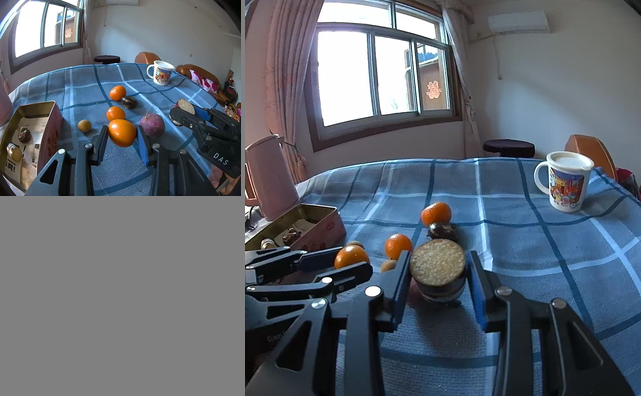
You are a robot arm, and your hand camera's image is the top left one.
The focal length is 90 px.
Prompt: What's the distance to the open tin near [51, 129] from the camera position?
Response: 0.125 metres

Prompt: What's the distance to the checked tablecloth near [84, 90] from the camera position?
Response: 0.288 metres

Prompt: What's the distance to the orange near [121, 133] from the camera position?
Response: 0.102 metres

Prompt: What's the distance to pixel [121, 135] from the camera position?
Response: 0.101 metres

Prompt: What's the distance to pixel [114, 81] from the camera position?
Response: 0.364 metres

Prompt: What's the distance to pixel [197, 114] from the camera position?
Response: 0.110 metres

